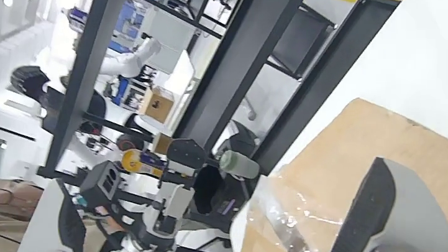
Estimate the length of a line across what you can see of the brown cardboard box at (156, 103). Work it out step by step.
True size: about 16.7 cm
Edge pixels: (151, 118), (163, 89)
Apparent size = sqrt((163 - 151)^2 + (118 - 89)^2) = 31 px
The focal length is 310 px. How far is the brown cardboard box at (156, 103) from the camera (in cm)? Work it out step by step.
Distance from the camera = focal length * true size / apparent size = 310 * 16.7 / 31 = 167.0 cm
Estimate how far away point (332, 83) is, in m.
0.967
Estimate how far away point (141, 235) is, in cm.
42.5
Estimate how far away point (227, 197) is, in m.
1.509
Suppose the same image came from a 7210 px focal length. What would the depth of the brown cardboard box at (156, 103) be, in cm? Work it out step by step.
Distance from the camera = focal length * true size / apparent size = 7210 * 16.7 / 31 = 3884.1 cm
